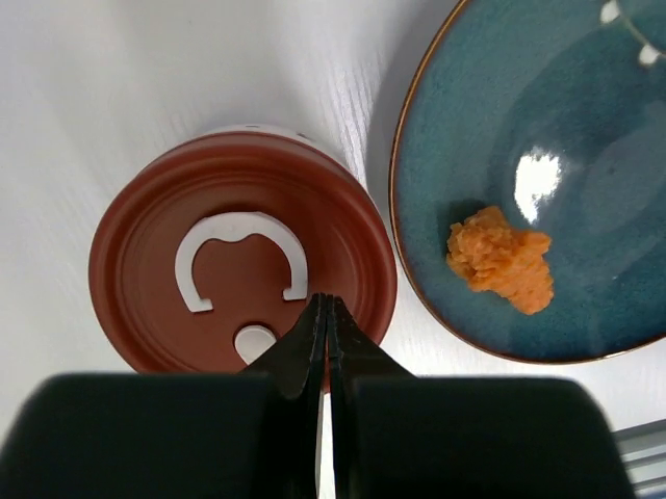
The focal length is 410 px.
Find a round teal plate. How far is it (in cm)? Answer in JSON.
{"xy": [535, 108], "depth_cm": 18.6}
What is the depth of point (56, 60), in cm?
16.9
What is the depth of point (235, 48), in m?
0.173
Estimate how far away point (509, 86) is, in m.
0.179
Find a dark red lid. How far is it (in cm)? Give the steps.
Location: (274, 176)
Endpoints: (89, 280), (381, 220)
Size in the image = √((381 - 89)² + (280 - 220)²) = 298 px
Real size ≈ 10.5 cm
Depth = focal length × real size / size in the image = 410 × 10.5 / 298 = 14.4 cm
